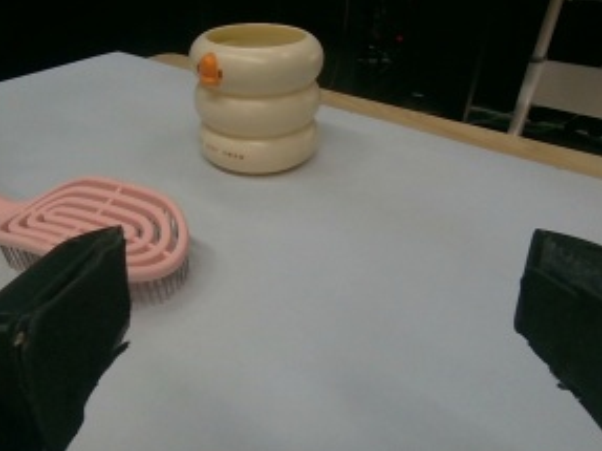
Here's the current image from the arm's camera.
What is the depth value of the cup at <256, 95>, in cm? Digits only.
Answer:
32.4
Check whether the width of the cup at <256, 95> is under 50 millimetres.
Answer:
no
